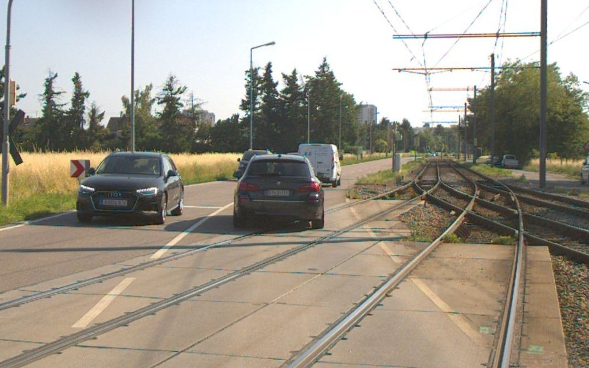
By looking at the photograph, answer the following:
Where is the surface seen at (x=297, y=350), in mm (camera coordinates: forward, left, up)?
(7556, -19, -1229)

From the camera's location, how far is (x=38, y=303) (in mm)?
9792

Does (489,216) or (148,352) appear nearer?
(148,352)

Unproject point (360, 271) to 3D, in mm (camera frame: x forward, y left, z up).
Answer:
(12604, -854, -1078)

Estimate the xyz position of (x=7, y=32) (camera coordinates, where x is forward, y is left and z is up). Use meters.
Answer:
(21.87, 6.57, 3.31)

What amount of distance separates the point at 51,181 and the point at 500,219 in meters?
13.4

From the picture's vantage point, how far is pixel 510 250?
15502mm

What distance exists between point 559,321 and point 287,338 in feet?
8.65

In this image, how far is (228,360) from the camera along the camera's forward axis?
23.5 ft

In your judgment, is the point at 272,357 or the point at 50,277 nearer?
the point at 272,357

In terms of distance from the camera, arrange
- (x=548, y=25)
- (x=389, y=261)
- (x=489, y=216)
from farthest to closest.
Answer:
1. (x=548, y=25)
2. (x=489, y=216)
3. (x=389, y=261)

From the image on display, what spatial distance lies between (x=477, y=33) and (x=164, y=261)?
128ft

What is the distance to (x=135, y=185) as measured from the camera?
20.1m

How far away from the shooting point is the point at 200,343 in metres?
7.76

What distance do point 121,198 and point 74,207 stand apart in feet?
15.4

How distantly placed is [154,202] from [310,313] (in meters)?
11.4

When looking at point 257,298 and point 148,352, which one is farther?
point 257,298

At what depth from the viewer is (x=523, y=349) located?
775cm

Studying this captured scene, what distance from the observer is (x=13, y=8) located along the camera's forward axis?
72.3 ft

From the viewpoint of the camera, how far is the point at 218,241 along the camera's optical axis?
54.4 feet

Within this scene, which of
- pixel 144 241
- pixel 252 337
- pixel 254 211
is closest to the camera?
pixel 252 337

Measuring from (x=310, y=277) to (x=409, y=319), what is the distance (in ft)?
9.85

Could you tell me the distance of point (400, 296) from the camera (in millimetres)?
10530
